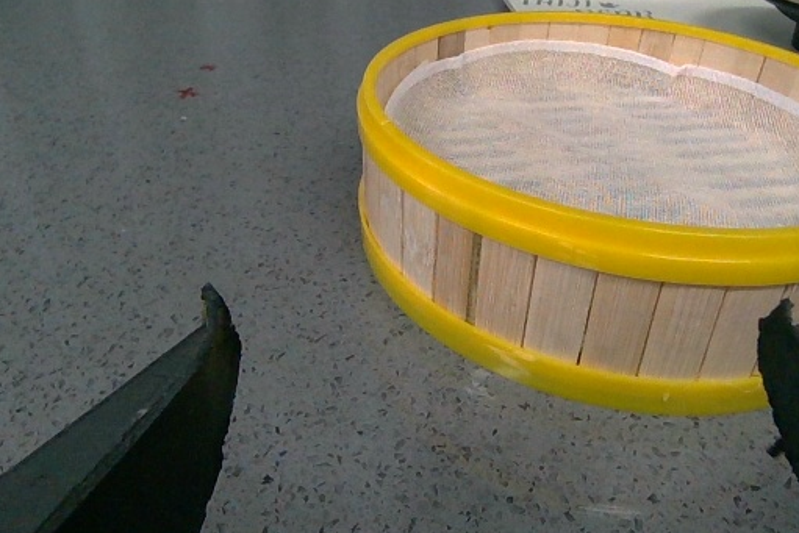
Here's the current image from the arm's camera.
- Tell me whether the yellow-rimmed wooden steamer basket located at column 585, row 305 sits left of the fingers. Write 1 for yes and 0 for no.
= 0
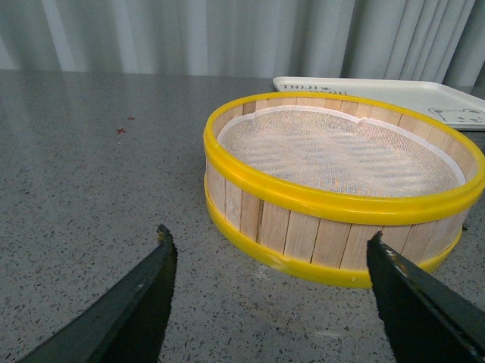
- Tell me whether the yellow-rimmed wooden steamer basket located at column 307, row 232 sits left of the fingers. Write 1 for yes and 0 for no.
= 0
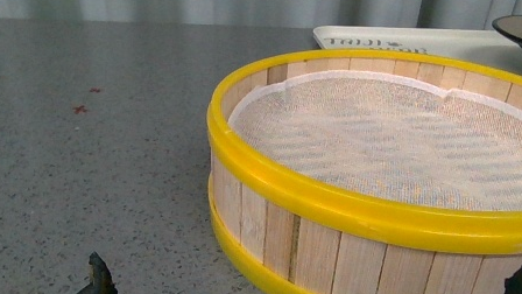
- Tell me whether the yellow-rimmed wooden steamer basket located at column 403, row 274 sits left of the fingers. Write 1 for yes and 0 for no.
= 0
